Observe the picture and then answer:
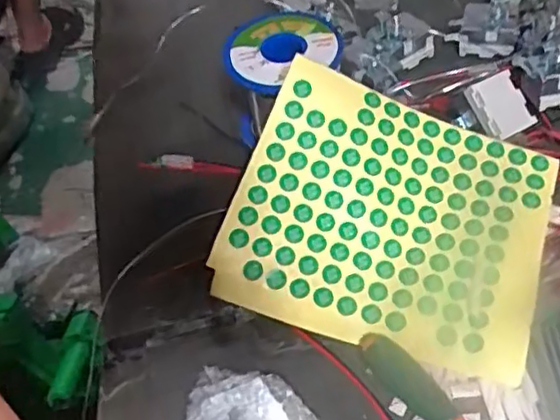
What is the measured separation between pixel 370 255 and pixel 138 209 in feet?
0.505

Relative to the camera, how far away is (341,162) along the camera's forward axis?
12.76 inches

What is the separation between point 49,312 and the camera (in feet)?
3.202

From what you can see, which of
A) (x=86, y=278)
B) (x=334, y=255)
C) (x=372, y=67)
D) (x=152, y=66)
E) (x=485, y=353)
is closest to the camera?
(x=485, y=353)

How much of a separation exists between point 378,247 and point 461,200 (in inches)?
2.06

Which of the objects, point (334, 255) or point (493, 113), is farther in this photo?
point (493, 113)

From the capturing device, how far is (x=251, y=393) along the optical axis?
0.276 meters

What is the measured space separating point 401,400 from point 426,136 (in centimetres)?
14.1

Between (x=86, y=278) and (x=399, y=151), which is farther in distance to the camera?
(x=86, y=278)

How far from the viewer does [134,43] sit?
0.467 m

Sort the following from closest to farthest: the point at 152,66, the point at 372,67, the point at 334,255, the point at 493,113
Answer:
the point at 334,255
the point at 493,113
the point at 372,67
the point at 152,66

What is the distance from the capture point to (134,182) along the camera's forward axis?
395 mm

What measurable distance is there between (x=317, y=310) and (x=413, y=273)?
0.051 meters

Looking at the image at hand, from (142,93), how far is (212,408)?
252 millimetres

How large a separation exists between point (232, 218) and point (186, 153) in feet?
0.306

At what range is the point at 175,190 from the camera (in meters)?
0.385

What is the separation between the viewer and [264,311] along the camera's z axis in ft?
1.011

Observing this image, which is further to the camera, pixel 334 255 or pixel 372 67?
pixel 372 67

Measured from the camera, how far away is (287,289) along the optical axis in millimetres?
305

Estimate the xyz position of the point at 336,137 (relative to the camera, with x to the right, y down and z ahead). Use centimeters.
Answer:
(2.9, -3.8, 32.6)

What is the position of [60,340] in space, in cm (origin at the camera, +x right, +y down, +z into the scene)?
(-33.2, 19.8, 97.8)

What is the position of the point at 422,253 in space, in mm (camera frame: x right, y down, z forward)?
(72, 22, 315)

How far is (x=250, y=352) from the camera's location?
30.7 cm
